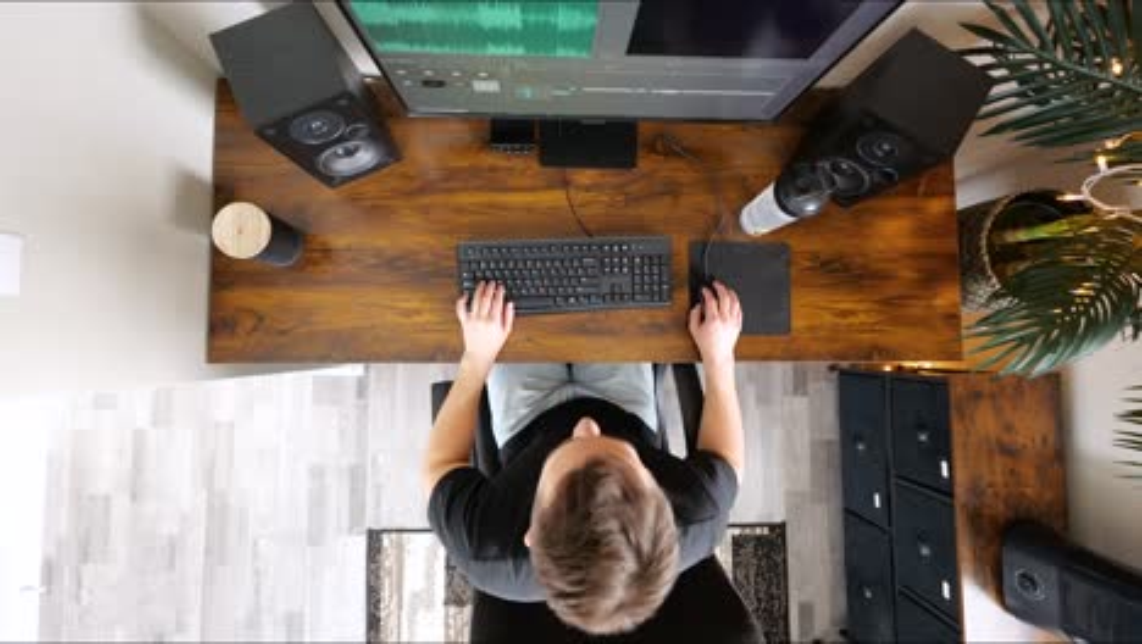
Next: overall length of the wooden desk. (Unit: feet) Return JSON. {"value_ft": 5.1}
